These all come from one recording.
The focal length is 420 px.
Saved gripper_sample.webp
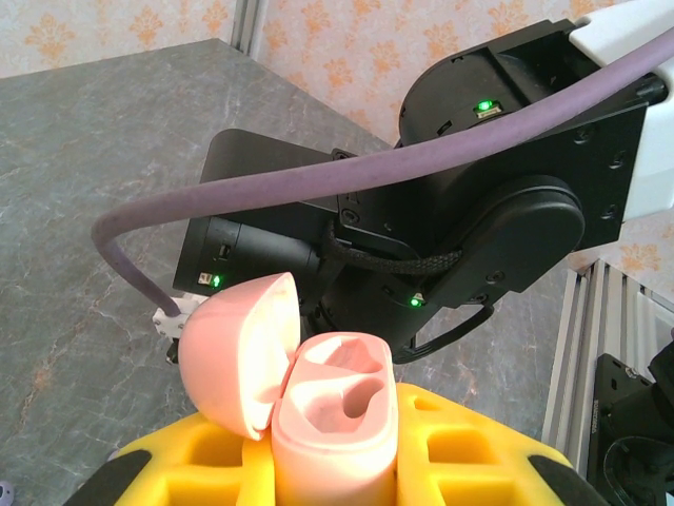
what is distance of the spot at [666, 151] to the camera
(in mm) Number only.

125

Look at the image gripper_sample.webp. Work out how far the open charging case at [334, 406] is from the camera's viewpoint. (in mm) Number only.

75

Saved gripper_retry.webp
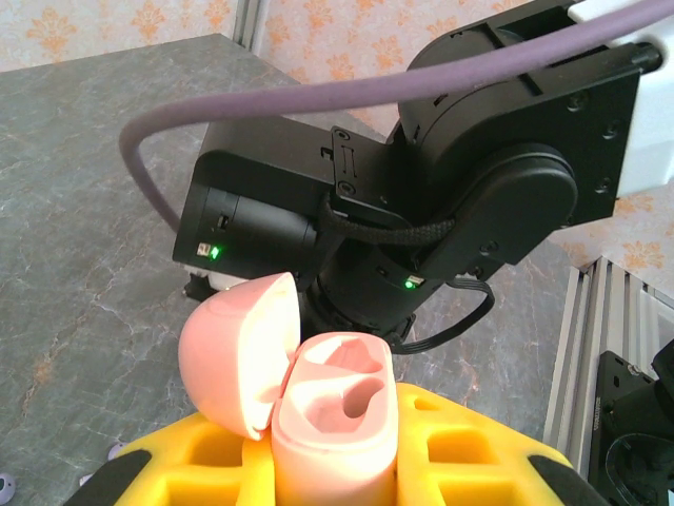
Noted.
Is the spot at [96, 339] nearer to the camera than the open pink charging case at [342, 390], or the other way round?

open pink charging case at [342, 390]

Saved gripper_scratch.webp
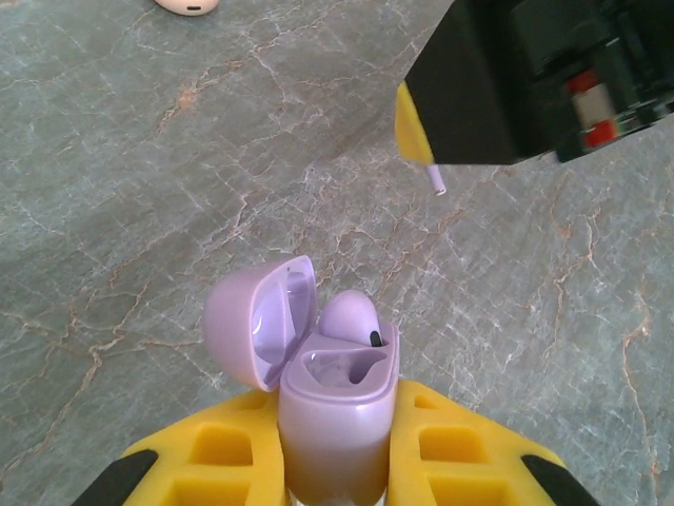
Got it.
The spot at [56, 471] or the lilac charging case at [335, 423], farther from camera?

spot at [56, 471]

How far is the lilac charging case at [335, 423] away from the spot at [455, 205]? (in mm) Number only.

249

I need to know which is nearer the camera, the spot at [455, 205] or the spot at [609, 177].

spot at [455, 205]

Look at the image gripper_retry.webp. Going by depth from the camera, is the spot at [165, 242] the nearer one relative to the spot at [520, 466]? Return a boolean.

false

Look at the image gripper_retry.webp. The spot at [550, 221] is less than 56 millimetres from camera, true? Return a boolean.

false

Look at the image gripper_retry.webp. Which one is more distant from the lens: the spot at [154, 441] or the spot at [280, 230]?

spot at [280, 230]

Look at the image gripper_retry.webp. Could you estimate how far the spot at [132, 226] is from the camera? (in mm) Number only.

392

